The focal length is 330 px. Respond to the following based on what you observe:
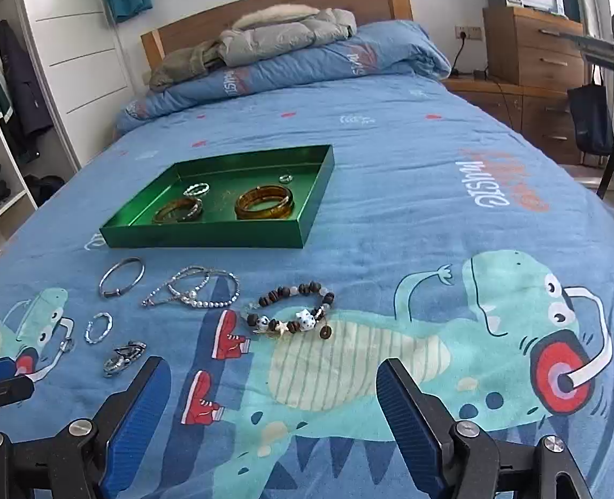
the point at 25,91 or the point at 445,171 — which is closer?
the point at 445,171

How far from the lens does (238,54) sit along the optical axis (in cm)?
123.4

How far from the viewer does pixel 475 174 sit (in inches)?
16.63

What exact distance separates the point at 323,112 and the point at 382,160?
1.327ft

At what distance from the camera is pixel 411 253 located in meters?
0.310

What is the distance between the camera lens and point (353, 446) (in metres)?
0.181

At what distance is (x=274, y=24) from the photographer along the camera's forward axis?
1.253 meters

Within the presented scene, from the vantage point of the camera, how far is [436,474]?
0.061 metres

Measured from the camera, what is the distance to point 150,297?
1.060ft

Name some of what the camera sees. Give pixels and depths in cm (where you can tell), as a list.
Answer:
- watch (123, 358): 26.3 cm
- green tray (207, 235): 36.6 cm
- beaded bracelet (293, 311)

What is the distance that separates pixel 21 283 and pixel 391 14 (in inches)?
76.66

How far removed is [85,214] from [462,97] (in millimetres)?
1588

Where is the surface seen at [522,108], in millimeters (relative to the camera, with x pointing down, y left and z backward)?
(-735, -1122, -1322)

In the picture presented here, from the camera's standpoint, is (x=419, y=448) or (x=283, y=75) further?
(x=283, y=75)

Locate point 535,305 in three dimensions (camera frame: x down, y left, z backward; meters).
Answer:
(0.043, -0.196, -0.230)

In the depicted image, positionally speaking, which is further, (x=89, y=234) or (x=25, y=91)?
(x=25, y=91)

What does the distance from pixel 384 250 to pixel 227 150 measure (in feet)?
1.625

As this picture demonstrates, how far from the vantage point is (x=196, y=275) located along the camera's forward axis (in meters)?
0.337
